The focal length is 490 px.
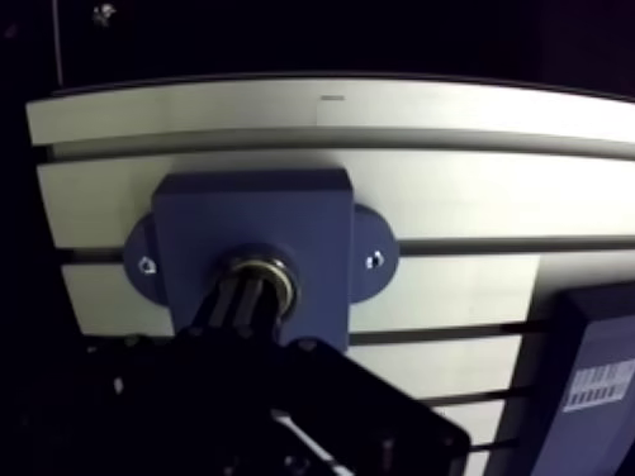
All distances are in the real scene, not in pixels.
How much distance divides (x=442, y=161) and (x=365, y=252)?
0.051 meters

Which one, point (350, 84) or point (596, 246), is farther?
point (596, 246)

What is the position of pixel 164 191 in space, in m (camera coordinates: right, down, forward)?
(-0.058, -0.018, 0.177)

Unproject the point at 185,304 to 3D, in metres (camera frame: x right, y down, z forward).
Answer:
(-0.054, 0.027, 0.192)

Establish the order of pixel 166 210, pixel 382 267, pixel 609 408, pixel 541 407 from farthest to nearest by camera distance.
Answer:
pixel 609 408 → pixel 541 407 → pixel 382 267 → pixel 166 210

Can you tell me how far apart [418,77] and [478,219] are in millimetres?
70

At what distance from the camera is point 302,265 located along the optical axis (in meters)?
0.188

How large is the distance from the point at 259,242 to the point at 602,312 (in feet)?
0.549

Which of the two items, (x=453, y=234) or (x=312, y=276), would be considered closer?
(x=312, y=276)

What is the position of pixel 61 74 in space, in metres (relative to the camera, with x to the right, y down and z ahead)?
(-0.107, -0.069, 0.174)

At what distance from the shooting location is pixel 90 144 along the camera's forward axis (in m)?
0.192

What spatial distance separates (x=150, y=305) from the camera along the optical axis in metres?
0.221

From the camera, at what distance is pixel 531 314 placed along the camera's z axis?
9.30 inches

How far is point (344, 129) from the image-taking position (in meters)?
0.196

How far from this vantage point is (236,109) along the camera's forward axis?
18.5 centimetres

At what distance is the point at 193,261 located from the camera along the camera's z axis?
0.185 meters

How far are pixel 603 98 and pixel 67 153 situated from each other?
9.57 inches

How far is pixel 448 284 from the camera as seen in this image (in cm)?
22.5

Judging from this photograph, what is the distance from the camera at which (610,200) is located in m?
0.209

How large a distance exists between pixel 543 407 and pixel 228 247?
19.7cm

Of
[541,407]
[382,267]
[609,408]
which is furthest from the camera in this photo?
[609,408]

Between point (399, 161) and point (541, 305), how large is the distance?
113mm
